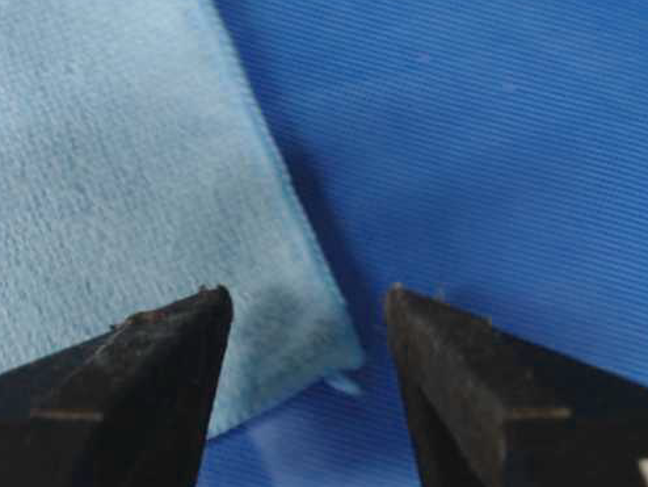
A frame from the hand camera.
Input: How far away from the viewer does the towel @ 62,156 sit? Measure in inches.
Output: 7.5 inches.
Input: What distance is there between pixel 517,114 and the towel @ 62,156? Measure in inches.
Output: roughly 4.2 inches
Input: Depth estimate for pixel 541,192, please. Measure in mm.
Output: Approximately 202 millimetres.
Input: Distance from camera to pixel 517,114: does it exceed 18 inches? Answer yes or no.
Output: No
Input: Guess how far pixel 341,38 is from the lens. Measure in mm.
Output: Estimated at 207 millimetres.
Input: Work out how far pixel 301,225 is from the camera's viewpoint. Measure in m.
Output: 0.191 metres, roughly.
